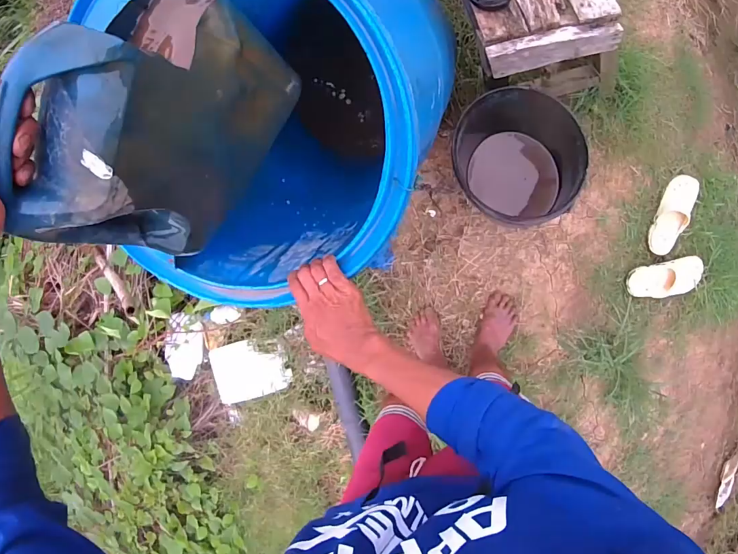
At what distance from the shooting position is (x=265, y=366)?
4.466 ft

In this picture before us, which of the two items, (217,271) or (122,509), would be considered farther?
(122,509)

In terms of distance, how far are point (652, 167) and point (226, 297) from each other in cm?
124.1

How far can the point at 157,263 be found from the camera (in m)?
0.645

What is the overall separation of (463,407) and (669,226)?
1.048m

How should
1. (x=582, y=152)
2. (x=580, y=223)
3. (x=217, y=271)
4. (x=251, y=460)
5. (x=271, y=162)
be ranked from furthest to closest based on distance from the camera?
(x=251, y=460) > (x=580, y=223) > (x=271, y=162) > (x=582, y=152) > (x=217, y=271)

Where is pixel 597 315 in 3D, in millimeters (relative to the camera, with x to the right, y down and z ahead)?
(707, 113, 1141)

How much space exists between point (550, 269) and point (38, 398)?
2261 mm

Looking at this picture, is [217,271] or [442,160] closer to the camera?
[217,271]

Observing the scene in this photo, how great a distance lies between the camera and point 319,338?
542 mm

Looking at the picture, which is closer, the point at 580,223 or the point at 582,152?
the point at 582,152

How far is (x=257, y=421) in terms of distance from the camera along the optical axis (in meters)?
1.385

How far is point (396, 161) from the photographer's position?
45.4 centimetres

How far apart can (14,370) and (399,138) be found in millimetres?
2135

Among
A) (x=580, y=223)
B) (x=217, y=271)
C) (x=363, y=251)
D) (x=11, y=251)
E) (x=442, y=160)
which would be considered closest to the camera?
(x=363, y=251)

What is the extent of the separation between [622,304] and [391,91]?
1.003 metres

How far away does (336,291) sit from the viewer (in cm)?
53.6

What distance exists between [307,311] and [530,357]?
893 millimetres

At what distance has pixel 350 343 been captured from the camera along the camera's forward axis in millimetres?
525

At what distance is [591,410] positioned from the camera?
117.4 centimetres

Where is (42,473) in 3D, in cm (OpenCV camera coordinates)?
(-219.1, 134.0, 194.1)

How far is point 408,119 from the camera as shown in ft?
1.339

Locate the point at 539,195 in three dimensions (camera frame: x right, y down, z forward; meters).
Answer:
(0.527, -0.250, 1.190)
